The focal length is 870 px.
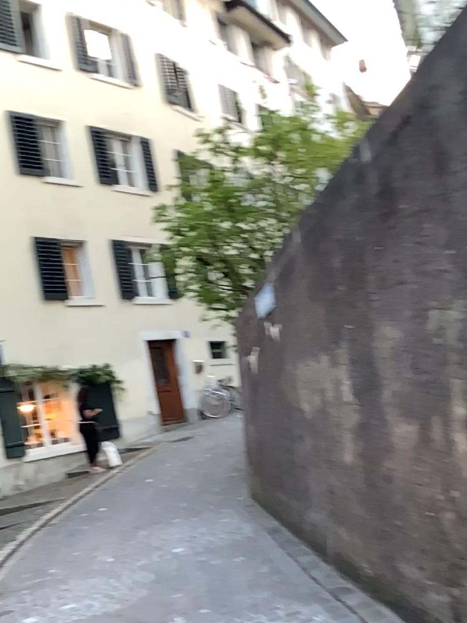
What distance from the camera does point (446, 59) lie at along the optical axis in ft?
12.2

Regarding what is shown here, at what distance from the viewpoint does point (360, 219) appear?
16.4 feet

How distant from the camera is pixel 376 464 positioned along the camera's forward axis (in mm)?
4809

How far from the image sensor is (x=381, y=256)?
4635mm

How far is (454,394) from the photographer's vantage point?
374 centimetres

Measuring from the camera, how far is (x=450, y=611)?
3.87m
